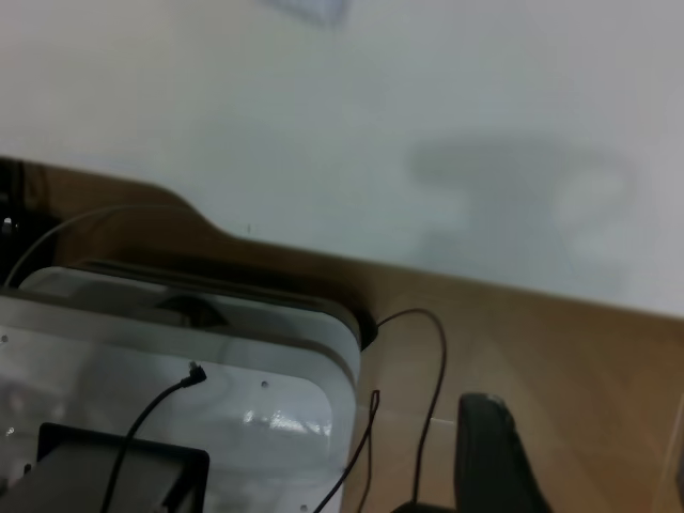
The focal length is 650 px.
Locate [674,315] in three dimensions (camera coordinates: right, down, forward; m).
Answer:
(0.225, 0.036, 0.437)

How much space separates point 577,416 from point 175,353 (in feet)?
2.929

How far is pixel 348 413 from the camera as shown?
776 mm

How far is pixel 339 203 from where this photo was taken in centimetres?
43.4

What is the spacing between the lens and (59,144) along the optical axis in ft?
1.443

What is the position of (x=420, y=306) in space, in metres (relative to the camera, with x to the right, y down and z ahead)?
(0.168, 0.088, 1.297)

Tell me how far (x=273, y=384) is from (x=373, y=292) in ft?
1.867

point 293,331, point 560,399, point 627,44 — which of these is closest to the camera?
point 627,44

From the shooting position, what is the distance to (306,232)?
17.34 inches

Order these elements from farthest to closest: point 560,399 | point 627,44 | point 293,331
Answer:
point 560,399 → point 293,331 → point 627,44

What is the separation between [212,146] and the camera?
0.433 m

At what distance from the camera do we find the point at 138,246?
1.341 meters

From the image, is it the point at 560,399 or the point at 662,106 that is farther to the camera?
the point at 560,399

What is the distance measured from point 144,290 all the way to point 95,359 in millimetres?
232

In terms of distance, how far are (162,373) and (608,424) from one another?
37.44 inches

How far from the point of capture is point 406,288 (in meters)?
1.292

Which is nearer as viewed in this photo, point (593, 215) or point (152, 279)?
point (593, 215)

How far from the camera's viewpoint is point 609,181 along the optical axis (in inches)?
16.56

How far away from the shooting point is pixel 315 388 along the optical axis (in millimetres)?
754

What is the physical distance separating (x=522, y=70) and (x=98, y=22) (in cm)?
27.2

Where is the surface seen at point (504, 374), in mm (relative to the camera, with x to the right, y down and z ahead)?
(338, 226, 1308)

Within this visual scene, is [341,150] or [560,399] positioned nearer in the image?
[341,150]

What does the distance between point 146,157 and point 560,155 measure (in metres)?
0.271
